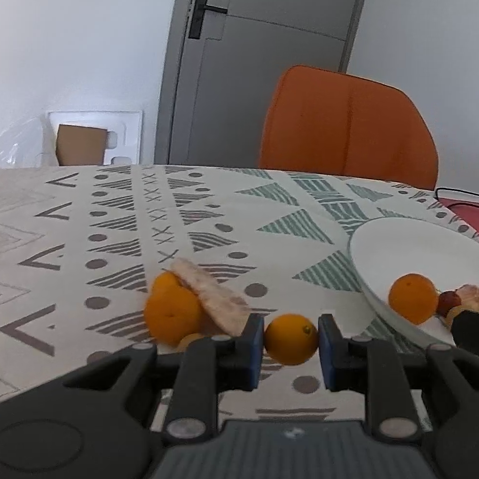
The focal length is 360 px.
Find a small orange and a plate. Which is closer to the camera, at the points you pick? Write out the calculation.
Small orange: pixel (290, 336), depth ≈ 13.2 cm
Plate: pixel (387, 248), depth ≈ 35.2 cm
Comparison: 13.2 < 35.2
Closer to the camera: small orange
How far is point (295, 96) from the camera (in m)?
0.72
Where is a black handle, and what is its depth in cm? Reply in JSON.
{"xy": [200, 3], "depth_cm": 128.5}
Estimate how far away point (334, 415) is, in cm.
19.9
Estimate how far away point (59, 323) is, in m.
0.20
